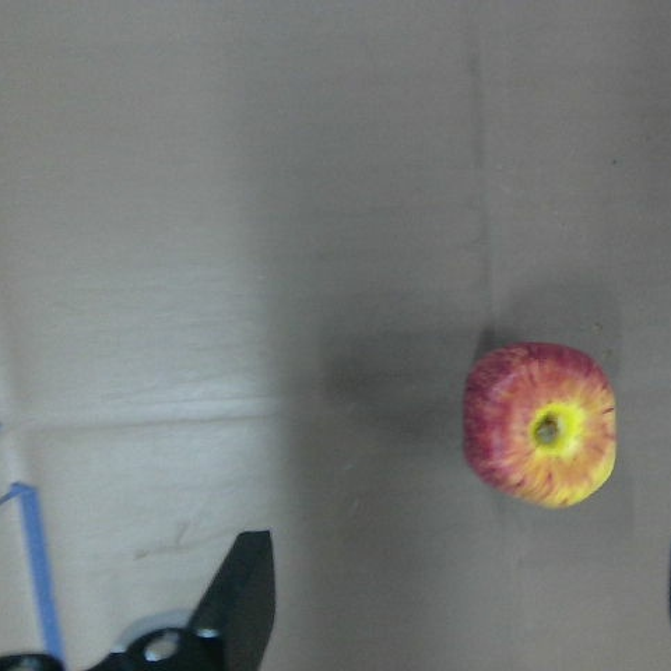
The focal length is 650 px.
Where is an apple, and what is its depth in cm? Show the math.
Pixel: (538, 401)
Edges: (540, 343), (540, 503)
Size in pixels = 503 − 343 = 160 px
True size ≈ 6.1 cm
Depth = focal length × true size / size in pixels = 650 × 6.1 / 160 = 24.8 cm
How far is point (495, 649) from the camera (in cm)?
32.2
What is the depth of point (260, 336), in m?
0.296
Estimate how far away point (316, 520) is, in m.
0.310
